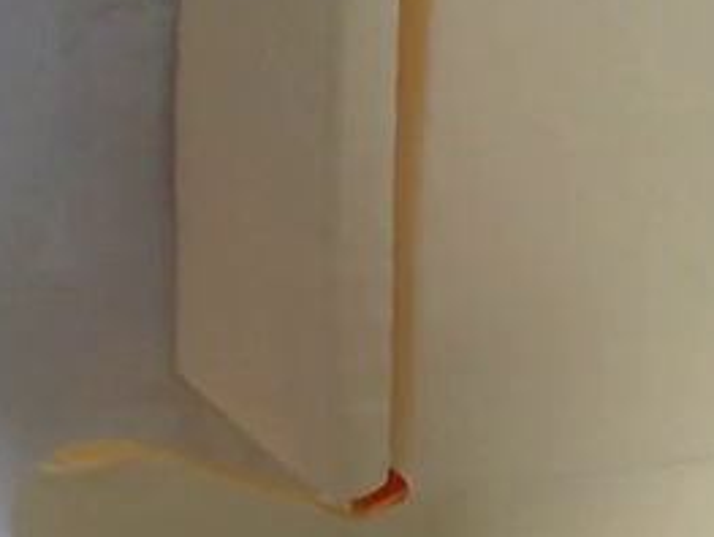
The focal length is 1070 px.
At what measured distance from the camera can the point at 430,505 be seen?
0.093 m

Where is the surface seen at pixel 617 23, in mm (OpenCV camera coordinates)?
(20, -20, 93)

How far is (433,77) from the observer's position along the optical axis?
3.39 inches

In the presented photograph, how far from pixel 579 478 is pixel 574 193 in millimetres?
26

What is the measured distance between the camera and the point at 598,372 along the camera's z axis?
0.098 m

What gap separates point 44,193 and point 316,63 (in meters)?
0.037

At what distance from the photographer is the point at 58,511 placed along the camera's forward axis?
0.112m

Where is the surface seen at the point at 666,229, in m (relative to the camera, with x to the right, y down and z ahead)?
(0.026, -0.003, 0.099)

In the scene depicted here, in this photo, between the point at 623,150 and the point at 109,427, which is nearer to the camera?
the point at 623,150

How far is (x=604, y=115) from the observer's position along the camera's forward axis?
0.308 ft

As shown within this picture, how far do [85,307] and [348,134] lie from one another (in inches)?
1.66

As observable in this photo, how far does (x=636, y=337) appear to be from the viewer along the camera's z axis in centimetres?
9.9

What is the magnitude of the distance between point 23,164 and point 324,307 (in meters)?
0.039

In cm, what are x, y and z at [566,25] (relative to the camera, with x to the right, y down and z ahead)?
(1.6, -1.9, 9.1)

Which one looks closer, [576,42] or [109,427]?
[576,42]

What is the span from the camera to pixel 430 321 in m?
0.089

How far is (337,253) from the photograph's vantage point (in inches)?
3.41

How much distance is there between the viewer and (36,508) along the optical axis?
0.113 m

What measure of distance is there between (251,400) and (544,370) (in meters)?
0.027
